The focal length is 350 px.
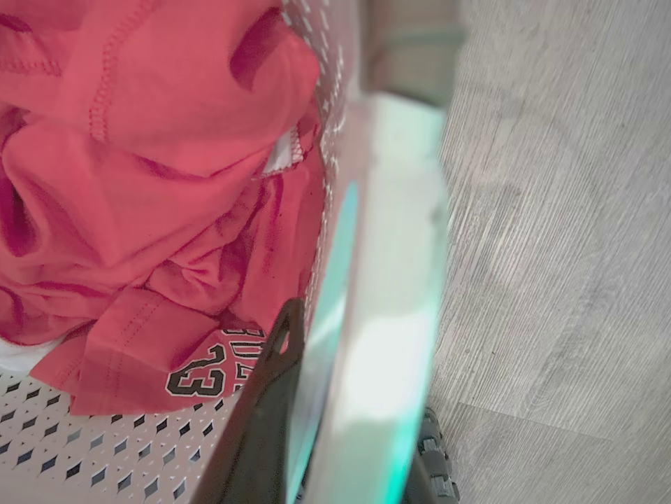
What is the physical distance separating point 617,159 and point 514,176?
8.7 centimetres

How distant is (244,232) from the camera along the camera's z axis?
174 mm

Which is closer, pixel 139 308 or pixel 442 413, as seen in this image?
pixel 139 308

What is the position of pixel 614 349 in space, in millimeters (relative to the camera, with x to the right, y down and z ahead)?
(291, 102, 373)

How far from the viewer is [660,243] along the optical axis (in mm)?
331

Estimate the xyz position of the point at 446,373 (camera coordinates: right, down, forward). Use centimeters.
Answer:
(12.4, 13.6, 39.6)

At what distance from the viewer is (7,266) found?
5.71 inches

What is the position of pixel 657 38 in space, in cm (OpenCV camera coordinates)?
(26.6, -17.6, 28.5)

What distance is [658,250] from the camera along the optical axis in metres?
0.33

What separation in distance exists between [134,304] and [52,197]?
2.42 inches

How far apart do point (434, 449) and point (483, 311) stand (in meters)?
0.14

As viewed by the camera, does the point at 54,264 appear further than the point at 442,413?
No

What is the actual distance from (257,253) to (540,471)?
0.47 metres

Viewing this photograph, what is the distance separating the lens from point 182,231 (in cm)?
15.1

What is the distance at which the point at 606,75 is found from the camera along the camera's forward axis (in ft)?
0.97

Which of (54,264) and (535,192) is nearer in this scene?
(54,264)

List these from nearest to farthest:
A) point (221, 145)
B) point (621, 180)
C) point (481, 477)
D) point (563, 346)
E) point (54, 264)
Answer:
point (221, 145)
point (54, 264)
point (621, 180)
point (563, 346)
point (481, 477)

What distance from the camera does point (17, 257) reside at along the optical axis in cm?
14.2

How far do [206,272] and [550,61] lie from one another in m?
0.33

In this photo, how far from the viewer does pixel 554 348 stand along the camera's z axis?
0.38m

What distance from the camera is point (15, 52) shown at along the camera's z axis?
0.12 meters

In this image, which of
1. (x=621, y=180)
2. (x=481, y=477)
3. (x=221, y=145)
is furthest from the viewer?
(x=481, y=477)

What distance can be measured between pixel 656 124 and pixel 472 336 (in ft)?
0.82
